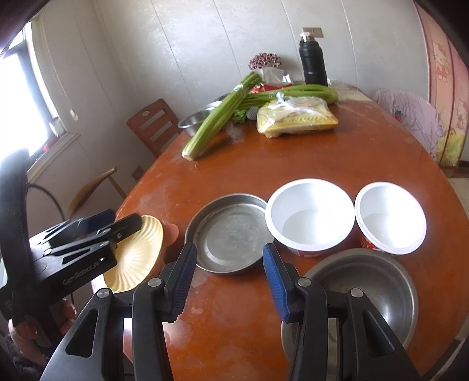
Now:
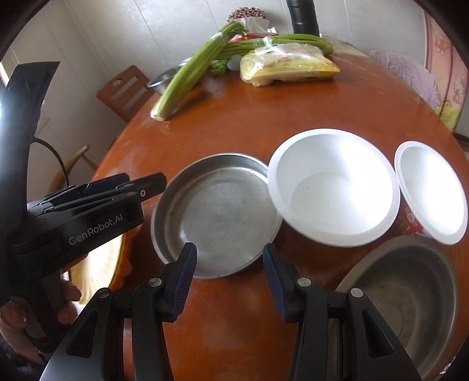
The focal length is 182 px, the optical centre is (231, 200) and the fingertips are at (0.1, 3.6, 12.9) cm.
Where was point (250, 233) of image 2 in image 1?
[254, 248]
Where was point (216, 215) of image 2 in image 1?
[231, 236]
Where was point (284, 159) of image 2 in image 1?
[278, 200]
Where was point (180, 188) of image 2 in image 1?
[205, 216]
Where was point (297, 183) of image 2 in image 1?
[288, 216]
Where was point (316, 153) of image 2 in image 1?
[303, 196]
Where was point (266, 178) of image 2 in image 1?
[265, 213]
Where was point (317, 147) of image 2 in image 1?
[304, 192]
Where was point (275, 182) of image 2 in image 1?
[269, 214]
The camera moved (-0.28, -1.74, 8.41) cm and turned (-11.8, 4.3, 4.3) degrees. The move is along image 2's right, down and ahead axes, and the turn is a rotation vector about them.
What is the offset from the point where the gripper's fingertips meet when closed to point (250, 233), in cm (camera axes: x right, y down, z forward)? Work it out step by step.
Same point in image 1: (254, 248)
Lens distortion: too large to triangulate
Depth by eye ~ 16.8 cm
Right of the camera = (x - centre x) * depth / focal length = (250 - 231) * 16.8 / 182 = 1.8 cm
Down from the camera = (y - centre y) * depth / focal length = (233 - 200) * 16.8 / 182 = 3.0 cm
Offset = (right, down, depth) - fingertips = (1.8, 3.0, 16.8) - (0.1, 3.6, 12.9) = (1.7, -0.6, 3.9) cm
Would the fingertips close on that exact spot? no
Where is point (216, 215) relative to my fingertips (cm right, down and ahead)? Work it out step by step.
Same point in image 1: (231, 236)
Lens distortion: small
Without the rotation = (231, 236) rotated by (11.8, -4.3, -4.3) degrees = (219, 199)
Disparity in y = 199 - 215 = -16 px
Pixels from centre = 199 - 200 = -1 px
Depth = (focal length * move down - pixels from centre * move ahead) / disparity = (182 * (-1.74) - (-1) * 8.41) / (-16) = (-316.68 - (-8.41)) / (-16) = -308.27 / (-16) = 19.3 cm
Right of the camera = (x - centre x) * depth / focal length = (216 - 231) * 19.3 / 182 = -1.6 cm
Down from the camera = (y - centre y) * depth / focal length = (215 - 200) * 19.3 / 182 = 1.6 cm
Offset = (right, down, depth) - fingertips = (-1.6, 1.6, 19.3) - (0.1, 3.6, 12.9) = (-1.7, -2.0, 6.4) cm
Would the fingertips close on that exact spot? no
